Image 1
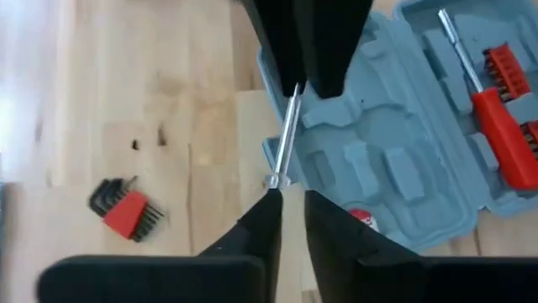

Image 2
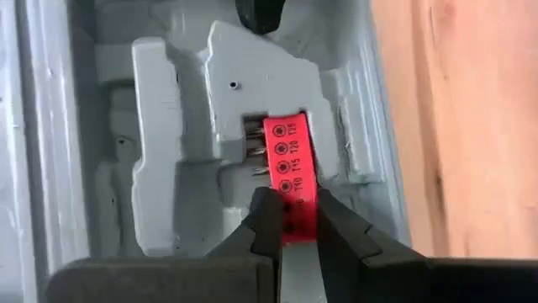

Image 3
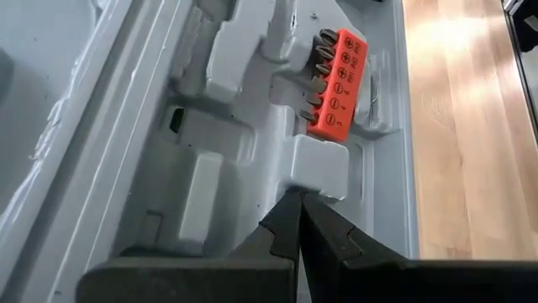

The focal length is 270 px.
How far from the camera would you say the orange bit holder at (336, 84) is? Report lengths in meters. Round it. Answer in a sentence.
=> The orange bit holder at (336, 84) lies at roughly 0.13 m from the camera.
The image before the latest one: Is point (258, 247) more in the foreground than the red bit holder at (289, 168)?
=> Yes
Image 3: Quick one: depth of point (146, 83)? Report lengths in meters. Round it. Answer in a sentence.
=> As far as I can tell, point (146, 83) is 0.09 m from the camera.
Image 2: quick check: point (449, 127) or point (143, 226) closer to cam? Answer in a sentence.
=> The nearer to the camera, of point (449, 127) and point (143, 226), is point (143, 226).
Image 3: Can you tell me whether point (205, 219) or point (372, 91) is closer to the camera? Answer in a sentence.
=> Comparing how far point (205, 219) and point (372, 91) are from the camera, the nearer is point (205, 219).
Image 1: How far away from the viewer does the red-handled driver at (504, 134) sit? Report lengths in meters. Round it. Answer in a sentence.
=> Looking through the camera, the red-handled driver at (504, 134) is about 0.23 m away.
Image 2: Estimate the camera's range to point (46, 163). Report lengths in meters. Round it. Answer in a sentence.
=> The distance from the camera to point (46, 163) comes out to 0.09 m.
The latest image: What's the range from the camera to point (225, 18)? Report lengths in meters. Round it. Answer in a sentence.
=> Relative to the camera, point (225, 18) sits at a depth of 0.12 m.
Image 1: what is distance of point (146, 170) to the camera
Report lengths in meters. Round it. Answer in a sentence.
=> From the lens, point (146, 170) is about 0.24 m away.
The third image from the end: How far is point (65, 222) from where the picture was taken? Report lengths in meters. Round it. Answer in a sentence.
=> From the lens, point (65, 222) is about 0.23 m away.
